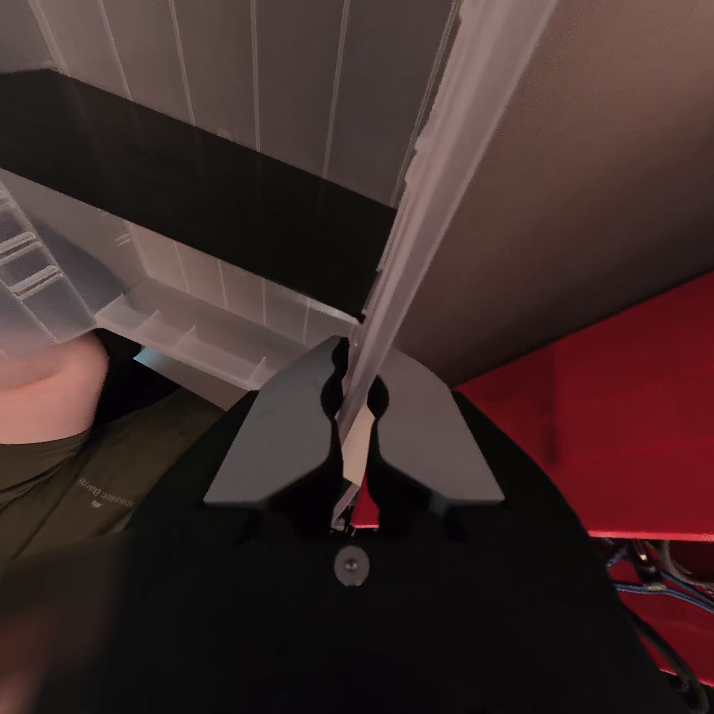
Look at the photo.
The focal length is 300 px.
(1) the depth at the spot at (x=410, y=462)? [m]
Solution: Looks like 0.072 meters.
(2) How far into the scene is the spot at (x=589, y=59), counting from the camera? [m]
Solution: The camera is 0.091 meters from the spot at (x=589, y=59).
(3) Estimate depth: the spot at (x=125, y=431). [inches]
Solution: 17.4 inches or so.
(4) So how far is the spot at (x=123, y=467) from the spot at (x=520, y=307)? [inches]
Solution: Close to 19.7 inches.
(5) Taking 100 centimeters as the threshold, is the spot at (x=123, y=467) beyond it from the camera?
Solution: no
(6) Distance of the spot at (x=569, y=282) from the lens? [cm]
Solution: It's roughly 14.0 centimeters from the lens.
